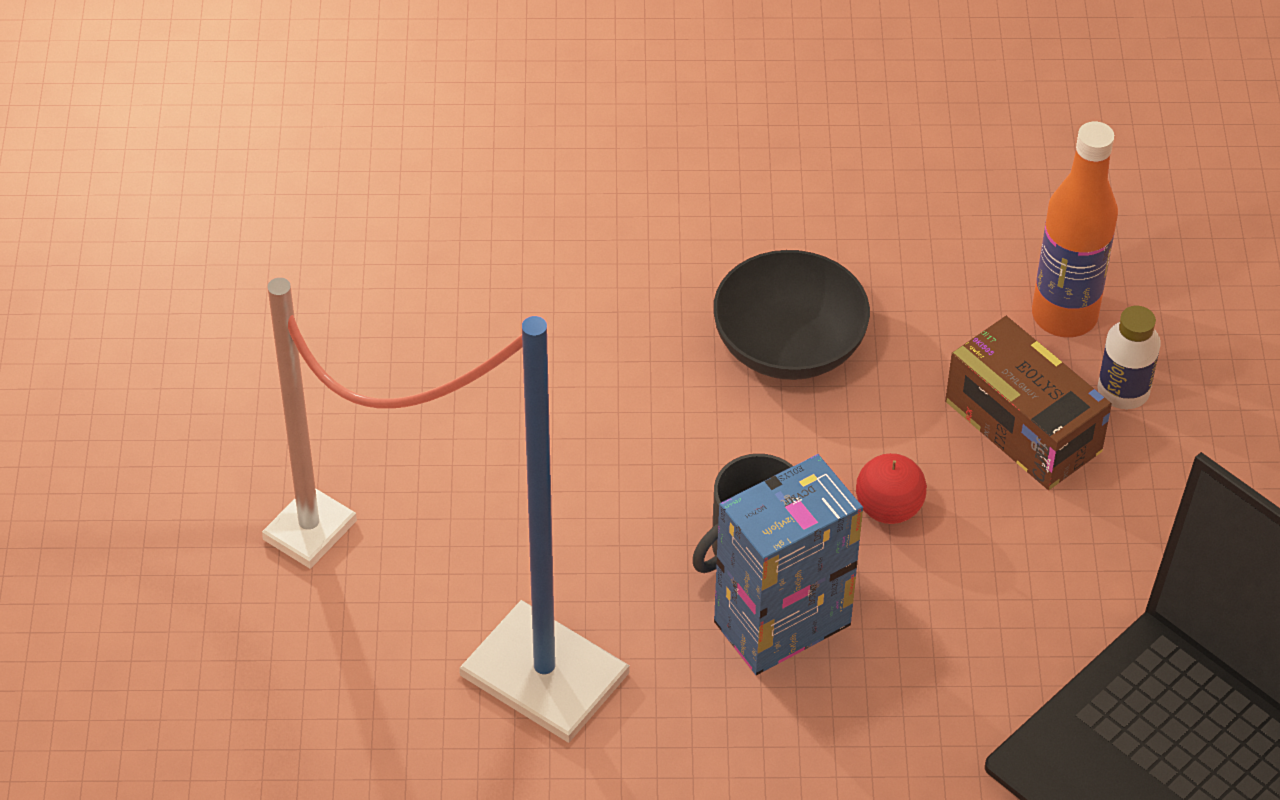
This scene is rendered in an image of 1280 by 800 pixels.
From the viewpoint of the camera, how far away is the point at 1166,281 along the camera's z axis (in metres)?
2.839

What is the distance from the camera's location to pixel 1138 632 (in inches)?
101.78

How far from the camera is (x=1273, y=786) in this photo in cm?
249.3

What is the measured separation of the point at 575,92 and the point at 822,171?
9.92 inches

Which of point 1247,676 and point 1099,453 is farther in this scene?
point 1099,453

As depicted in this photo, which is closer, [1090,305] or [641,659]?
[641,659]

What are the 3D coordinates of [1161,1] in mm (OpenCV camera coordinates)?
(509, -389, 3064)

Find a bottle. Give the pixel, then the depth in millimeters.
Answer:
[1130,359], 2695 millimeters

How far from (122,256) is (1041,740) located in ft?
3.112

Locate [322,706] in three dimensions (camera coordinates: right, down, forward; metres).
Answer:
(-0.258, 0.249, 2.549)

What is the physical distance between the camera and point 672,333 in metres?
2.797

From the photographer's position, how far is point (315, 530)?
2.640 metres

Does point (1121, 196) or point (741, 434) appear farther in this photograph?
point (1121, 196)

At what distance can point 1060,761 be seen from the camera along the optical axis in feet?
8.225

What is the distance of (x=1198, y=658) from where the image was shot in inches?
101.17

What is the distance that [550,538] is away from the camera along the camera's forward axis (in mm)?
2412

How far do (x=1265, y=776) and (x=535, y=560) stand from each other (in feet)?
1.998

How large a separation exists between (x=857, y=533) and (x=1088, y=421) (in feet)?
0.898
